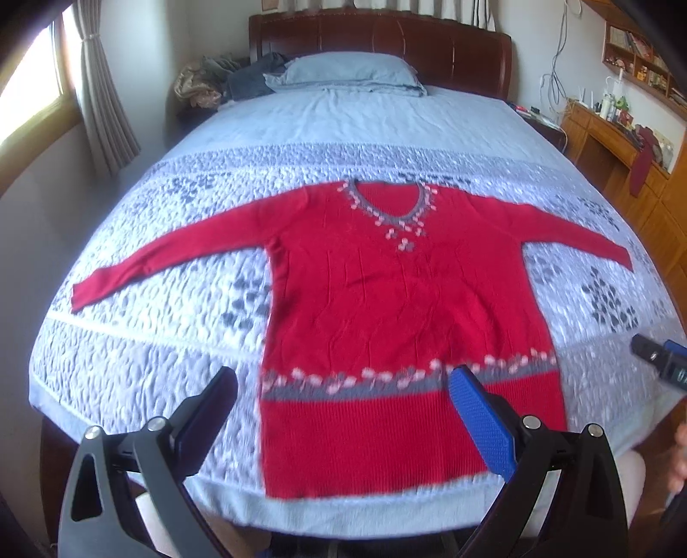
<question>How far from the red knit sweater at pixel column 399, row 300 is point column 246, row 405? Answer in metres.</question>
<answer>0.230 meters.</answer>
<question>Find which of point column 194, row 114 and point column 489, row 338 lies farther from the camera.</question>
<answer>Point column 194, row 114.</answer>
<question>The pale quilted bedspread at pixel column 171, row 343 or point column 147, row 448: which one is farther away from the camera?</question>
<answer>The pale quilted bedspread at pixel column 171, row 343.</answer>
<question>Can you tell me whether point column 322, row 509 or the red knit sweater at pixel column 399, row 300 is closer to the camera?</question>
<answer>Point column 322, row 509.</answer>
<question>How far apart are the pale quilted bedspread at pixel column 171, row 343 and point column 259, row 204 in real space, point to point? Answer in metres.</question>
<answer>0.318 meters.</answer>
